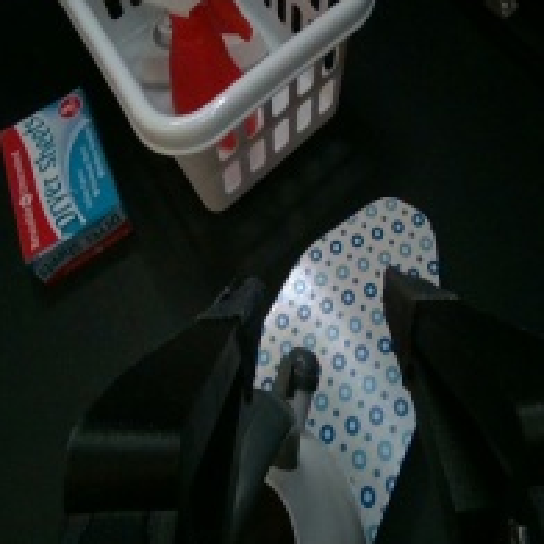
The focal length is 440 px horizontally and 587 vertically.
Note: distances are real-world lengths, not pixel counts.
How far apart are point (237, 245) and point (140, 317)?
0.303 ft

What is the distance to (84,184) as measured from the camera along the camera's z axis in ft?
1.27

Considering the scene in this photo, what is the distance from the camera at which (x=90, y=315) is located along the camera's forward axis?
1.228 feet

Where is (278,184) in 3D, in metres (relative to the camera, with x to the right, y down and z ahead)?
(0.007, -0.062, 0.408)

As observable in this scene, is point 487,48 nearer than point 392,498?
No

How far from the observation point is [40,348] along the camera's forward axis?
0.37 m

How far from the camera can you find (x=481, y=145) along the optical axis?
0.41 metres

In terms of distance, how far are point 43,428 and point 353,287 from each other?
9.81 inches

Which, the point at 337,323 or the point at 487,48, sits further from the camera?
the point at 487,48

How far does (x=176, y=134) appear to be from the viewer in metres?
0.28

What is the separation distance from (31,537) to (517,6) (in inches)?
23.25

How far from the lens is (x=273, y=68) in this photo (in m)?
0.30

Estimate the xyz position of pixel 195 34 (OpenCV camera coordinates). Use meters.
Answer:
(-0.062, -0.146, 0.353)

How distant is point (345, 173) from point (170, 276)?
175mm

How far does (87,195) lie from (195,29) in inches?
5.54

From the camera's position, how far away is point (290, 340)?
33.9cm

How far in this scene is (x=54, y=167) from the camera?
1.292 ft

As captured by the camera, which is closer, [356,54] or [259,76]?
[259,76]

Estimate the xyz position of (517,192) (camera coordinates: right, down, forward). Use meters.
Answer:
(0.229, -0.055, 0.387)

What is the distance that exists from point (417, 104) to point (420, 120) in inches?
0.69

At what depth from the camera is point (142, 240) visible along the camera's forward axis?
15.66 inches
